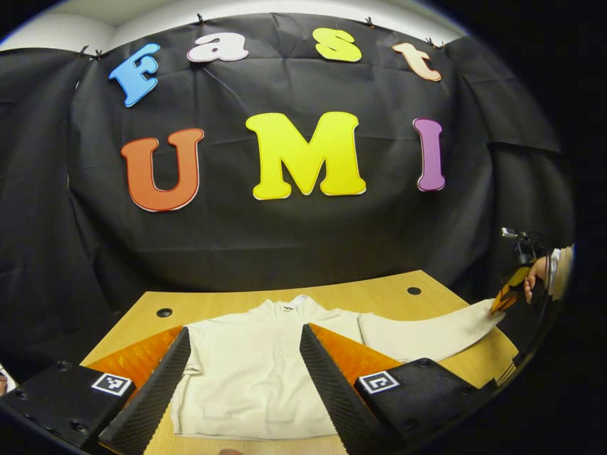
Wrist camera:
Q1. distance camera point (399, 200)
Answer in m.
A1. It's roughly 0.706 metres from the lens.

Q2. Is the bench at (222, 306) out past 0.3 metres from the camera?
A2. Yes

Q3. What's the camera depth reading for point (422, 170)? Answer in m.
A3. That's 0.697 metres.

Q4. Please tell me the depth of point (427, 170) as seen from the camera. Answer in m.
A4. It's roughly 0.699 metres from the lens.

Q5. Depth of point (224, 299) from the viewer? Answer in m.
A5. Approximately 0.688 metres.

